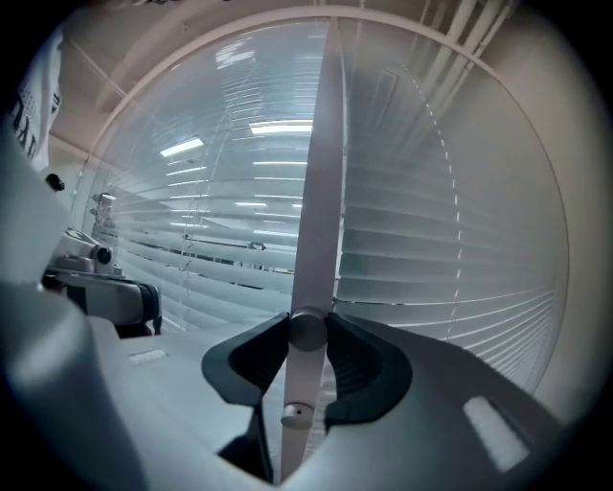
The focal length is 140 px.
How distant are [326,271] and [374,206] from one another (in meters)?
0.089

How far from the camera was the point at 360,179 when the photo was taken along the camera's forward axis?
0.145 metres

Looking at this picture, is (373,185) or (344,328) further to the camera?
(373,185)

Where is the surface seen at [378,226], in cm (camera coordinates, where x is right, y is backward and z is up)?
(7.3, -13.9, 1.7)

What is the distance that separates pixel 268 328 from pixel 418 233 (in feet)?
0.542

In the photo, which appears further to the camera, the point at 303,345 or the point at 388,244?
the point at 388,244

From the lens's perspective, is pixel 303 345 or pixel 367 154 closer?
pixel 303 345

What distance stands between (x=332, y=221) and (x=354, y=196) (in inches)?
2.15

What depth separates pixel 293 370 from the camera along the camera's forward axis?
0.334ft

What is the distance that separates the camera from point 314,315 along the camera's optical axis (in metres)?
0.098

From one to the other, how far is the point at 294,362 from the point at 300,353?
1.3 cm

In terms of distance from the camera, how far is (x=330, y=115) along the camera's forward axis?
11.9 cm

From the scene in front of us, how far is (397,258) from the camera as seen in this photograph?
13.3 centimetres

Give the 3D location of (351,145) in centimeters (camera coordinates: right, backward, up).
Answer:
(5.3, -15.0, 11.8)

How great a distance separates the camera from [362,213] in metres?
0.141

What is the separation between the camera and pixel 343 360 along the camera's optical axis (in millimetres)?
77

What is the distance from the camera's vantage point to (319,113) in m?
0.121

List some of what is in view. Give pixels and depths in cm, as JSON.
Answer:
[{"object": "round grey knob", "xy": [307, 331], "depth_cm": 9.7}]
